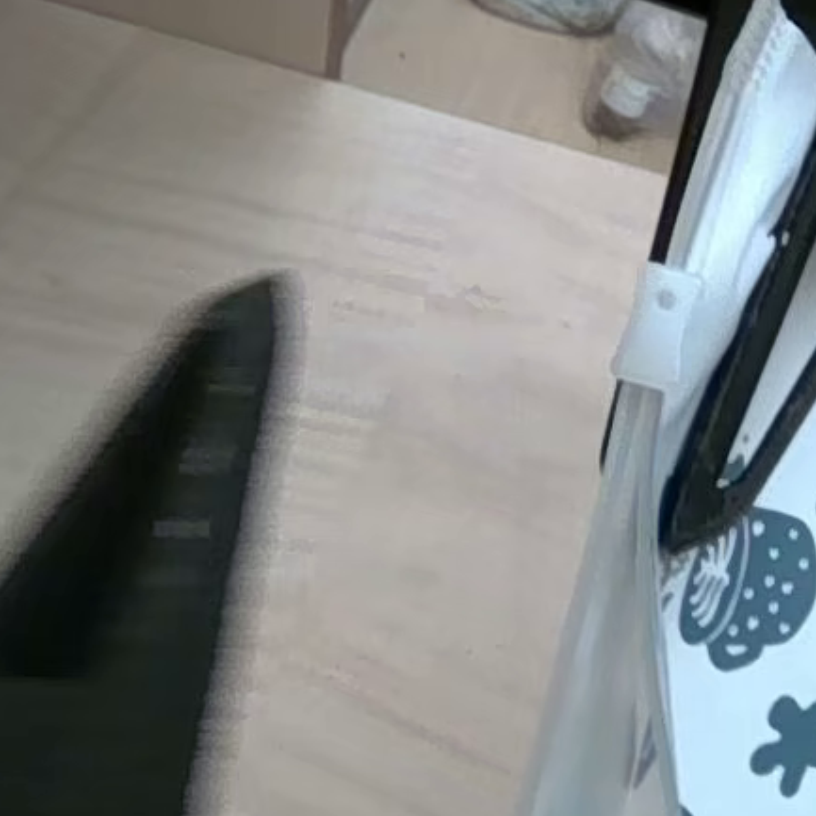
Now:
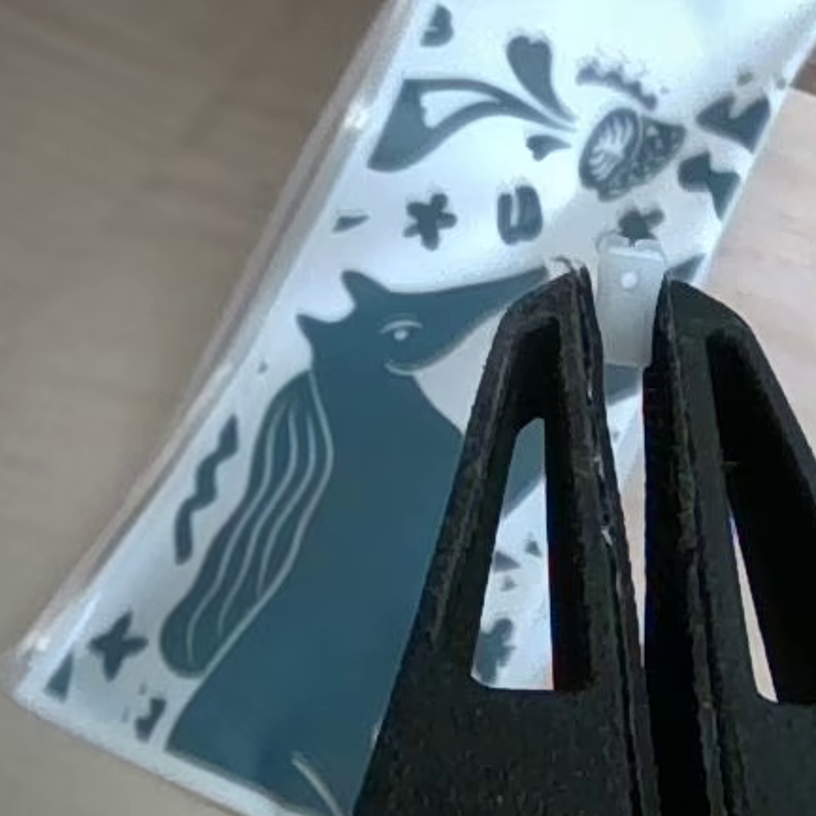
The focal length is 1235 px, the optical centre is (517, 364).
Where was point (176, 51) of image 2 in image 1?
out of view
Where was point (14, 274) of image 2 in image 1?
out of view
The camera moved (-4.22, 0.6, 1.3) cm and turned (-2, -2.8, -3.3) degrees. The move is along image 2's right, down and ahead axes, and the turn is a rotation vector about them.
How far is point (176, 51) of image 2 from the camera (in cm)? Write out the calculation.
Match in image 1: out of view, so can't triangulate
Estimated depth: about 36.4 cm
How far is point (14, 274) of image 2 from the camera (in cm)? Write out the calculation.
Match in image 1: out of view, so can't triangulate
Estimated depth: about 30.7 cm
